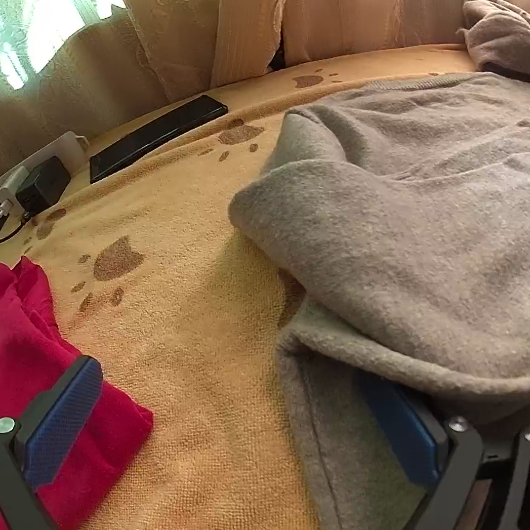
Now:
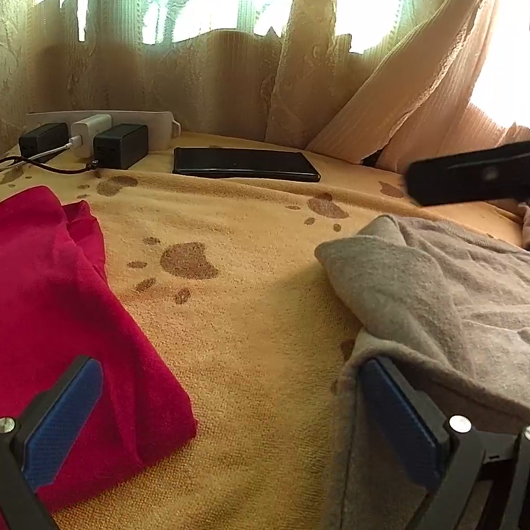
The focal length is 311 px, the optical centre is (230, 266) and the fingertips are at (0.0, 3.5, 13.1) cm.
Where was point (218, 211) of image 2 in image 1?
[135, 197]
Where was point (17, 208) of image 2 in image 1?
out of view
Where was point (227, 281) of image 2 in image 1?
[152, 261]
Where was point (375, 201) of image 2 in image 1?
[288, 100]
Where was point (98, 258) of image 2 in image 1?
[42, 300]
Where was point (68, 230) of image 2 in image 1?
[15, 289]
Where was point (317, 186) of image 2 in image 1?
[225, 118]
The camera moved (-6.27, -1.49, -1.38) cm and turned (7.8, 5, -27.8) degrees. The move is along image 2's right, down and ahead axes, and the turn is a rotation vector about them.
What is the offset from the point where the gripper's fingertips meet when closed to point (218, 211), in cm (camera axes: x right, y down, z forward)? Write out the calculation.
In image 1: (135, 197)
Lens distortion: small
Corrected for the turn = (135, 197) rotated by (-7.8, -5, 27.8) degrees = (142, 195)
Disparity in x = 142 - 218 = -76 px
Pixels from centre = 142 - 230 = -88 px
Depth = (focal length · move right - pixels from centre · move ahead) / disparity = (311 · (-6.27) - (-88) · (-1.38)) / (-76) = (-1949.97 - 121.44) / (-76) = -2071.41 / (-76) = 27.3 cm
Right of the camera = (x - centre x) · depth / focal length = (218 - 230) · 27.3 / 311 = -1.1 cm
Down from the camera = (y - centre y) · depth / focal length = (211 - 266) · 27.3 / 311 = -4.8 cm
Offset = (right, down, depth) - fingertips = (-1.1, -4.8, 27.3) - (0.0, 3.5, 13.1) = (-1.1, -8.3, 14.2) cm
Would the fingertips close on that exact spot? no
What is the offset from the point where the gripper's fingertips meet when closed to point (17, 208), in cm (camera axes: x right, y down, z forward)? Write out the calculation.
In image 1: out of view, so can't triangulate
Depth ≈ 21.3 cm
Right of the camera ≈ -17.9 cm
Down from the camera ≈ -4.9 cm
Offset = (right, down, depth) - fingertips = (-17.9, -4.9, 21.3) - (0.0, 3.5, 13.1) = (-17.9, -8.4, 8.2) cm
Would the fingertips close on that exact spot? no
